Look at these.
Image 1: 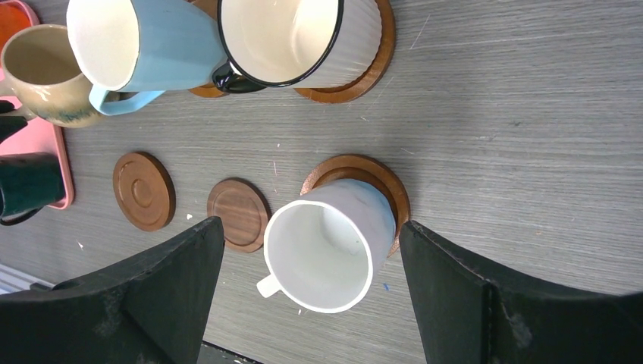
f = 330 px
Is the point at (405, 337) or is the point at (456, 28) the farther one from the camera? point at (405, 337)
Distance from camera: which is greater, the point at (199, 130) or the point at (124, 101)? point at (199, 130)
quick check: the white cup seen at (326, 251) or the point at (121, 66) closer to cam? point at (121, 66)
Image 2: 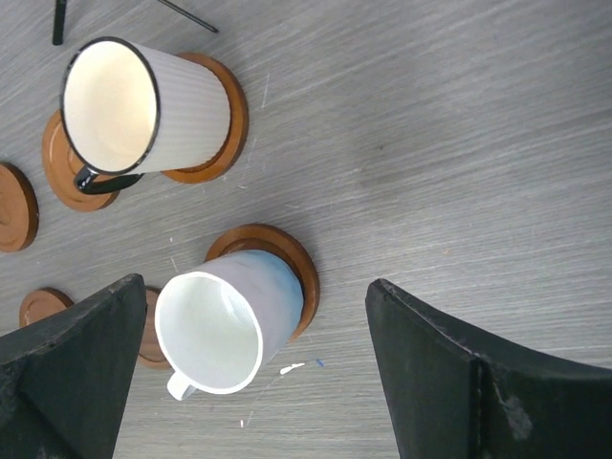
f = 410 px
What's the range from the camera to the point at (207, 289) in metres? 0.330
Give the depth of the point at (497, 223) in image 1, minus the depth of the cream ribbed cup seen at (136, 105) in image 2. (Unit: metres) -0.060
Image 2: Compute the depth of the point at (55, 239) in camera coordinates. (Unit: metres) 0.449
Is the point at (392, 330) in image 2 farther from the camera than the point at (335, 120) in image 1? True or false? False.
